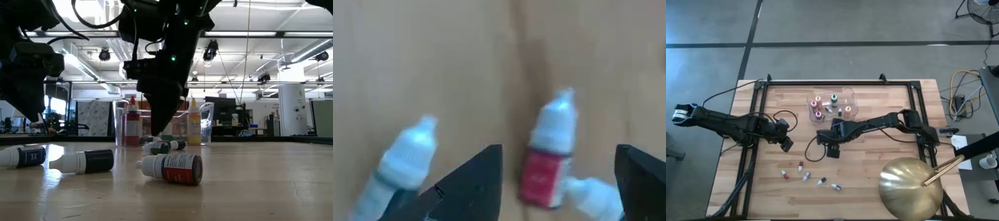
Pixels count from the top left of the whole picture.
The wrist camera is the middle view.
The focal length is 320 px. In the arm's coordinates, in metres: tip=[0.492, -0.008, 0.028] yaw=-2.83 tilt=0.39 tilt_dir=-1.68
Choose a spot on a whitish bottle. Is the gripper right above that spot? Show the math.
Whitish bottle: at (404, 166)
Where the gripper would land: (554, 154)
Gap right in the image ≈ -0.055 m
Gap up in the image ≈ -0.002 m
Image right, in the arm's axes = (cos(yaw), sin(yaw)) = (cos(-2.83), sin(-2.83)) = (-0.952, -0.307)
Image up, in the arm's axes = (-sin(yaw), cos(yaw)) = (0.307, -0.952)
Move = gap right × image right + gap up × image up = -0.055 × (-0.952, -0.307) + (-0.002) × (0.307, -0.952) = (0.052, 0.019) m
Goal = tip + move = (0.492, -0.008) + (0.052, 0.019) = (0.544, 0.011) m
Distance to move = √(0.052² + 0.019²) = 0.055 m
Lined up (within 0.02 m)? 0.055 ≥ 0.02, so no
